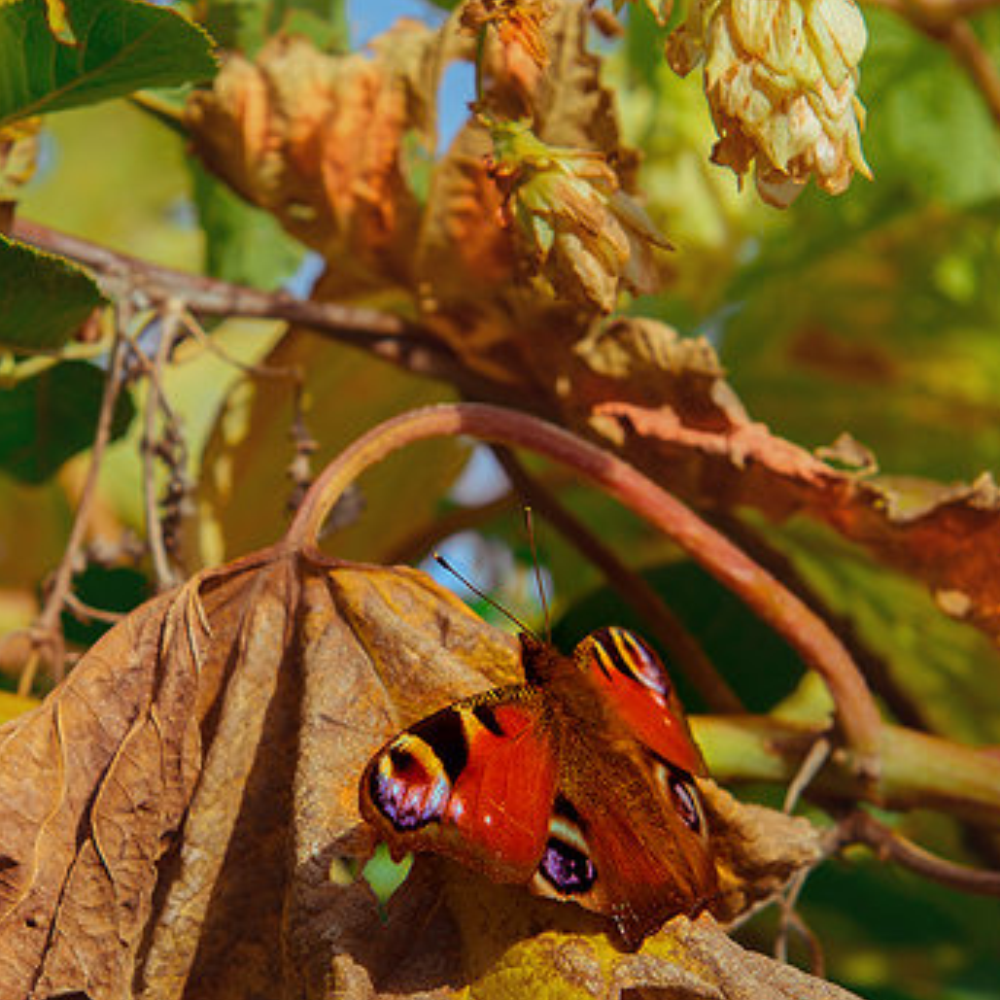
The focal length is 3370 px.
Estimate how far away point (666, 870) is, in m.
0.357
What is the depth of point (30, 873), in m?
0.365
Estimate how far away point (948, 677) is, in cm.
45.9
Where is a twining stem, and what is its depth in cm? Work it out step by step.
Pixel: (637, 500)
Edge pixels: (380, 424), (876, 704)
Size in pixels = √((876 - 380)² + (704 - 424)²) = 570 px
Actual size ≈ 6.9 cm
Distance = focal length × actual size / size in pixels = 3370 × 6.9 / 570 = 40.8 cm
